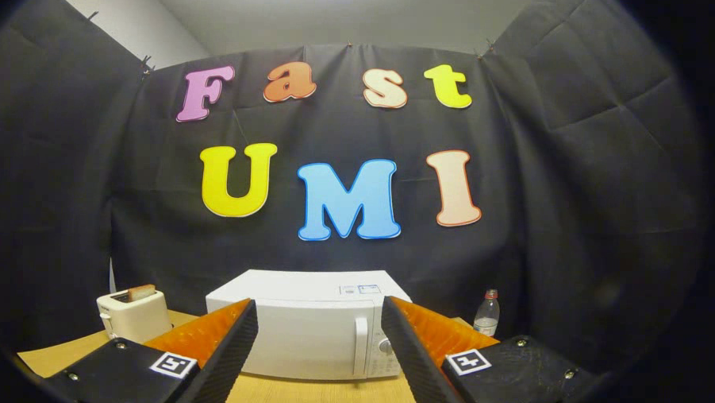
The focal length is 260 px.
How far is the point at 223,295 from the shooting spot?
422 millimetres

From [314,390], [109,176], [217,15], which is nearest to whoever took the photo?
[314,390]

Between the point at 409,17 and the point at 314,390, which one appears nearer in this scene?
the point at 314,390

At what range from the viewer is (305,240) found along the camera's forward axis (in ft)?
2.782

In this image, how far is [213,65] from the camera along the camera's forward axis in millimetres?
958

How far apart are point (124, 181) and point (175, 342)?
1125 millimetres

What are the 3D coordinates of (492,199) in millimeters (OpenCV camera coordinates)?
(485, -8, 843)

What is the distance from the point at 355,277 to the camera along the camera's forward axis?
2.089 ft

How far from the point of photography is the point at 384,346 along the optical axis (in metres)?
0.415

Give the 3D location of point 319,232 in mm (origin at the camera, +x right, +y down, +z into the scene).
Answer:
(-126, 119, 856)

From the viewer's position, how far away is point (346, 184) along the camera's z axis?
2.915ft

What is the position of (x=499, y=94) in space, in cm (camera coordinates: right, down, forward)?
(67.3, -54.7, 97.2)

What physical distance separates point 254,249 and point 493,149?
985 mm

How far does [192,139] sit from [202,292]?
0.698 metres

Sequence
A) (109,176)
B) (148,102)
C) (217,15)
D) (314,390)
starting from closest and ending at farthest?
(314,390) → (109,176) → (148,102) → (217,15)

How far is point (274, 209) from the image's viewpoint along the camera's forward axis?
86.4 cm

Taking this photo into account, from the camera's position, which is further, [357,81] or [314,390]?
[357,81]

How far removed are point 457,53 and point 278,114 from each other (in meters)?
1.007

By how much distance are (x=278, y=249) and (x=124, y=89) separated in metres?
1.112

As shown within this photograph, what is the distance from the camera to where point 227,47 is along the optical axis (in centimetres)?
206.2

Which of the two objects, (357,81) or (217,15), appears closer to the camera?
(357,81)

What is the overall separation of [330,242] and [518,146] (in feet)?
2.712

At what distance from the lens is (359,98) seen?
975 mm
